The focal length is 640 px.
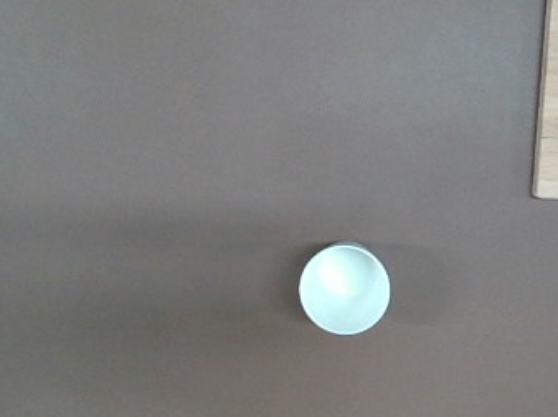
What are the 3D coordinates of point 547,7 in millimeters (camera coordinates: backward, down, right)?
(-556, -182, 241)

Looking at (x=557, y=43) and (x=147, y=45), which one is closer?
(x=557, y=43)

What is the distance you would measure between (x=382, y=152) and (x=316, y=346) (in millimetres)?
200

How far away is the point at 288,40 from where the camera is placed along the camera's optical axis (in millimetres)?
592

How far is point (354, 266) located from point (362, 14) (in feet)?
0.753

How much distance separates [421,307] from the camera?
1.984 ft

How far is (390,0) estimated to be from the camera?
576 millimetres

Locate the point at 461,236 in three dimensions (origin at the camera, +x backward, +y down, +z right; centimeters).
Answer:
(-59.2, 2.7, 17.4)

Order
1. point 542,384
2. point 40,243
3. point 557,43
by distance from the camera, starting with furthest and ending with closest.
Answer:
point 40,243
point 542,384
point 557,43

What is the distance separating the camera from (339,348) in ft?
2.035

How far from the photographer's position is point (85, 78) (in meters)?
0.620

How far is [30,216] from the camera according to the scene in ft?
2.111

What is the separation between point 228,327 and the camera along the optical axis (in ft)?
2.072

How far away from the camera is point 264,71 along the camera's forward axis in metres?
0.598

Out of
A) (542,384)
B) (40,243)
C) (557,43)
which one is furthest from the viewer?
(40,243)

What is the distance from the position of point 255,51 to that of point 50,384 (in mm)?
386

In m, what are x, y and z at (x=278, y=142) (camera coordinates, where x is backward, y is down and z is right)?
(-0.604, -0.061, 0.001)

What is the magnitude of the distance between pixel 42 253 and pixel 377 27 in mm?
384

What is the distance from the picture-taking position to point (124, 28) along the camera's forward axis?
0.610 meters

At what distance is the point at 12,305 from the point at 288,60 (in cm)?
36.0

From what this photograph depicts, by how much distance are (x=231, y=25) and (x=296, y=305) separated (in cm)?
26.8

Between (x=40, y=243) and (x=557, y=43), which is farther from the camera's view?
(x=40, y=243)
